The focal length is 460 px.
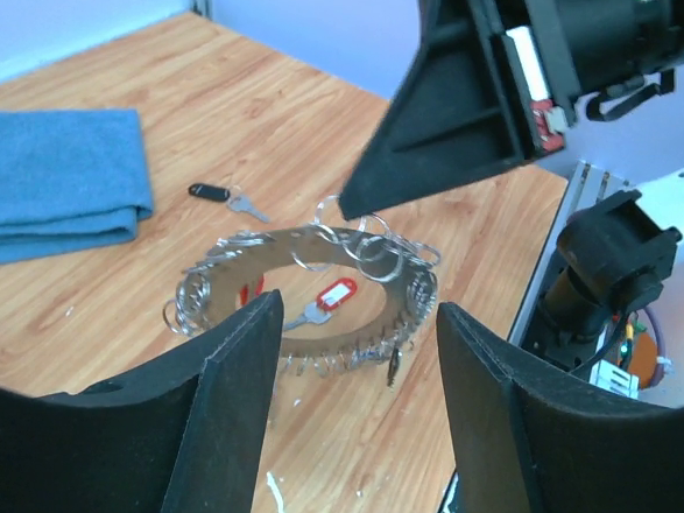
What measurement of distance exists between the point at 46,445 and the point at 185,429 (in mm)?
29

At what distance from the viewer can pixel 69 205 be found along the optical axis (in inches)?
18.16

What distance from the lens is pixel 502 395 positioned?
0.255 ft

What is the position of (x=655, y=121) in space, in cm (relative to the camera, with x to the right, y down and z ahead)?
(42.3, -18.2, 59.0)

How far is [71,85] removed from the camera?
2.038ft

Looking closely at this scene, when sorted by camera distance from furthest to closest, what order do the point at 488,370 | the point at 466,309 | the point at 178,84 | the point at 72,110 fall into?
the point at 178,84, the point at 72,110, the point at 466,309, the point at 488,370

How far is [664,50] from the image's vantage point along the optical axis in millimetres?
181

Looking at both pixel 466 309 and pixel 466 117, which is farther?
pixel 466 309

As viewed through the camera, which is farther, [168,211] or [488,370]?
[168,211]

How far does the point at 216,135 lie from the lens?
595 millimetres

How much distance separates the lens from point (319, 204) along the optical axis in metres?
0.54

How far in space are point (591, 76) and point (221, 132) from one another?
1.636 ft

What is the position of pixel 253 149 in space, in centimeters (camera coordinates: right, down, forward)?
(-11.3, -13.6, 58.5)

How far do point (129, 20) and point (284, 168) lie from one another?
1.409 ft

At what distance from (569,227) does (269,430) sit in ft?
1.00

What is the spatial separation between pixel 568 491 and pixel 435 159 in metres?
0.16

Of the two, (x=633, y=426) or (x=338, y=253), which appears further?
(x=338, y=253)

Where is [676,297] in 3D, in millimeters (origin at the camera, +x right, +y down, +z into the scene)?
(399, 49, 523)

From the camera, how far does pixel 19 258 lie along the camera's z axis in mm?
433

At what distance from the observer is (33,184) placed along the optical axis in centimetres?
47.4

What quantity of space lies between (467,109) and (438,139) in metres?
0.02

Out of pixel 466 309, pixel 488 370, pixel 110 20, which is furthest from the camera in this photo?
pixel 110 20

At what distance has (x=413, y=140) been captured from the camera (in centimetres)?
19.5
